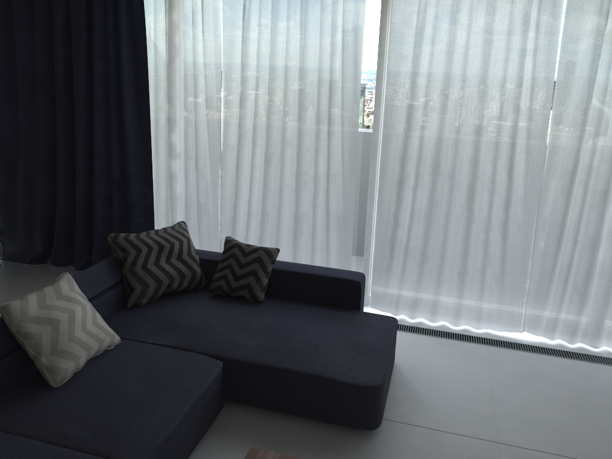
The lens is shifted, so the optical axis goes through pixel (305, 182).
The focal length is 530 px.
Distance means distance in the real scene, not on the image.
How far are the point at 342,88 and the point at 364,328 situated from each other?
1.71 metres

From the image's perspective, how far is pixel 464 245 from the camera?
12.5 ft

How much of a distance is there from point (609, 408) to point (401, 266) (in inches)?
60.8

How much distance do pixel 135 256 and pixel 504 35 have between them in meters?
2.83

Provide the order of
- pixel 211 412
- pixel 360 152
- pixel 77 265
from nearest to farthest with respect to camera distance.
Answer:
pixel 211 412 → pixel 360 152 → pixel 77 265

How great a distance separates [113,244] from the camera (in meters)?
3.40

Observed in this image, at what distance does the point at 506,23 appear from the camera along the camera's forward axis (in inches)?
138

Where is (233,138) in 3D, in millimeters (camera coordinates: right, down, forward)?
(-580, -350, 4251)

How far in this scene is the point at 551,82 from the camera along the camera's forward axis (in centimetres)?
348

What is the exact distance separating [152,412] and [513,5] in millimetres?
3181

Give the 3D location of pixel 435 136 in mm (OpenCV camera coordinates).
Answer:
(919, -324, 3734)

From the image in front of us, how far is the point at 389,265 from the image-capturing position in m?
3.98

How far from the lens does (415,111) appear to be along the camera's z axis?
3743 mm

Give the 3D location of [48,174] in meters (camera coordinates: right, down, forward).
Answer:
(-2.28, -0.07, 4.66)

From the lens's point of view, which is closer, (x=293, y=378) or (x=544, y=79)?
(x=293, y=378)

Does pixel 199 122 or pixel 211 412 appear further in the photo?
pixel 199 122

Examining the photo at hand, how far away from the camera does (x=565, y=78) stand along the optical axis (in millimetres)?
3455

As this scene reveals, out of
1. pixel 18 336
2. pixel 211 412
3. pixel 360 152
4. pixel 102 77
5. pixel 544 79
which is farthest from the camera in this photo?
pixel 102 77

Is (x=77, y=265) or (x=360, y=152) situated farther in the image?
(x=77, y=265)

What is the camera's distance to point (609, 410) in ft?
9.93

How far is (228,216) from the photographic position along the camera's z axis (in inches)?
172

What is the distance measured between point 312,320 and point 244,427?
0.76 meters

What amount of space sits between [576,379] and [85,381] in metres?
2.90
